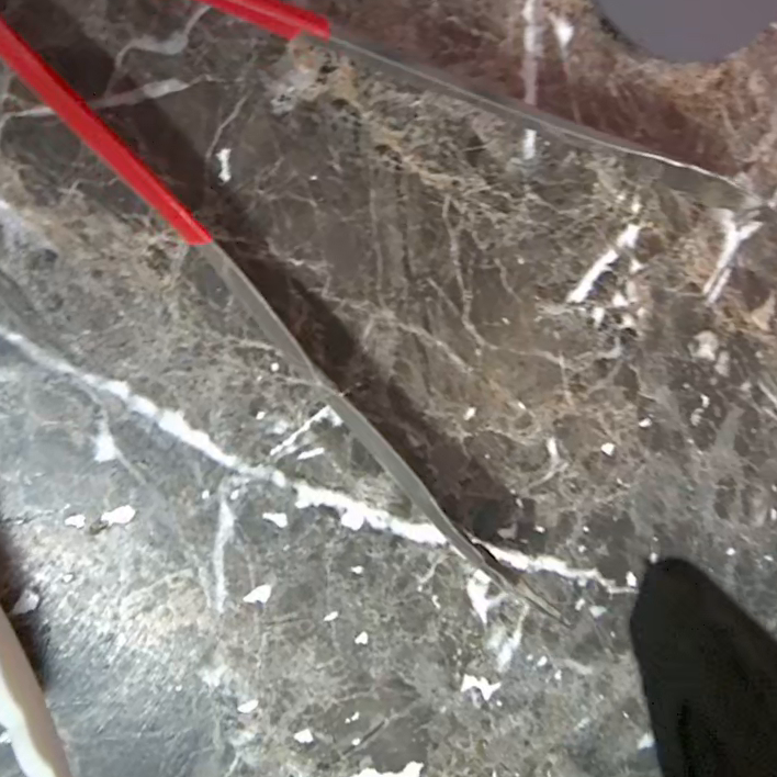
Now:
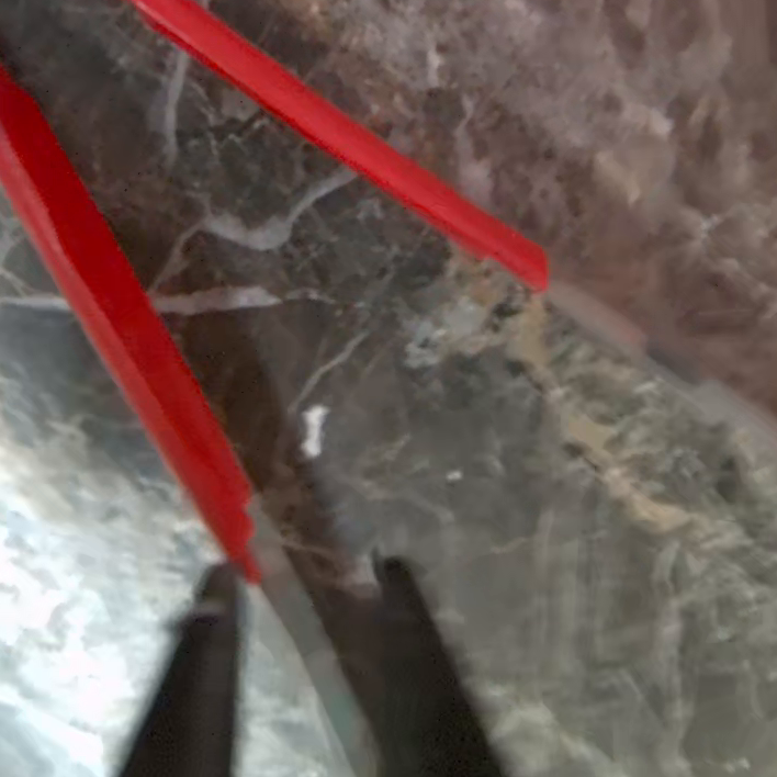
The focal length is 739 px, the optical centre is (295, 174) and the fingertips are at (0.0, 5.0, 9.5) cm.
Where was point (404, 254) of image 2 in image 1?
[260, 43]
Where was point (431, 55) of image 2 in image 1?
out of view
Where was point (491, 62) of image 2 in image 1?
out of view
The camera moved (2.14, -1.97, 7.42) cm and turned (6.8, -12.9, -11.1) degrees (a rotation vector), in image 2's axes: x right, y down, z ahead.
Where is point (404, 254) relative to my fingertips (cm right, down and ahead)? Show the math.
In image 1: (260, 43)
Lens distortion: small, but non-square pixels can throw off triangulation
Depth by eye: about 13.0 cm
Right of the camera = (x - centre x) * depth / focal length = (404 - 295) * 13.0 / 739 = 1.9 cm
Down from the camera = (y - centre y) * depth / focal length = (254 - 174) * 13.0 / 739 = 1.4 cm
Offset = (right, down, depth) - fingertips = (1.9, 1.4, 13.0) - (0.0, 5.0, 9.5) = (1.9, -3.6, 3.5) cm
Between the fingers? no
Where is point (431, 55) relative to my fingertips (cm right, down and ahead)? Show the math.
In image 1: out of view, so can't triangulate
Depth by eye: about 12.8 cm
Right of the camera: about 2.4 cm
Down from the camera: about -1.9 cm
Offset = (right, down, depth) - fingertips = (2.4, -1.9, 12.8) - (0.0, 5.0, 9.5) = (2.4, -6.9, 3.3) cm
Between the fingers? no
